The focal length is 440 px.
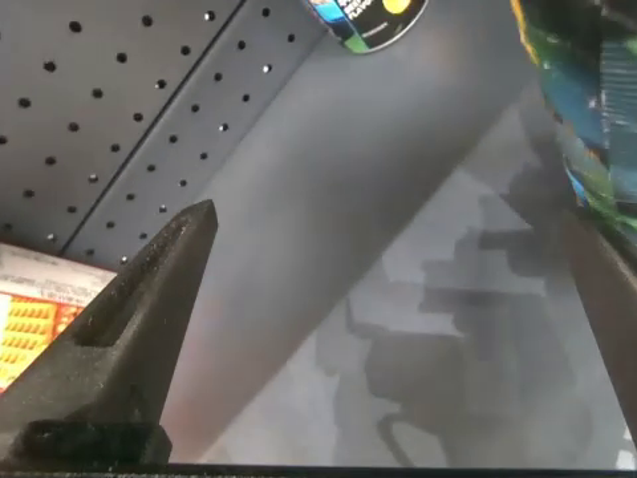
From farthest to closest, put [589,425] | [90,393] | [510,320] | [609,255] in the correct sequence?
[510,320] > [589,425] > [609,255] > [90,393]

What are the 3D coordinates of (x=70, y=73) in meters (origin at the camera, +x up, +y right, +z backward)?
(0.090, -0.134, -0.245)

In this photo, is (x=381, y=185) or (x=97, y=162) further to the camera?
(x=97, y=162)

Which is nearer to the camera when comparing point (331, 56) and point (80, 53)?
point (80, 53)

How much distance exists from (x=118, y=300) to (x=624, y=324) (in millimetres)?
105

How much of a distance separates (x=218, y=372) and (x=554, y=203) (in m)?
0.20

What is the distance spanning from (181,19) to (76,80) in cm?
6.7

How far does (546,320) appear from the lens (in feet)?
0.54

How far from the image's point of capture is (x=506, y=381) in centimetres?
16.6

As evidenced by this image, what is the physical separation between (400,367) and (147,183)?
0.21 m

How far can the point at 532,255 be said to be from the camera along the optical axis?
6.89 inches

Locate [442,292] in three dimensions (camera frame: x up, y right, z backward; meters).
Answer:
(-0.024, 0.056, -0.193)

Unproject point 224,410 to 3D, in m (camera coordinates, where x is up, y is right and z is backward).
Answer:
(-0.096, -0.052, -0.245)

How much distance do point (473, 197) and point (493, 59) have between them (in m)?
0.08

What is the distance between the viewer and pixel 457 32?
0.767ft

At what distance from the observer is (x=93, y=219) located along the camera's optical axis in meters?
0.30

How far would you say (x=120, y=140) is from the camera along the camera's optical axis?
27.9cm

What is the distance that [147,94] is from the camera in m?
0.27

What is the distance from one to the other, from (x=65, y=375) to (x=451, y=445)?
0.15 m

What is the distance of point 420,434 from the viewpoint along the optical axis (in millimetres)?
179

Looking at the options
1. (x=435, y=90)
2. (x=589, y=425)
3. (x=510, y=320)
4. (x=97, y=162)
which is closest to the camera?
(x=589, y=425)

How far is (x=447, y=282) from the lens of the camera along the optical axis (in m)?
0.19

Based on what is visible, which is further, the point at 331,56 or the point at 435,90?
the point at 331,56
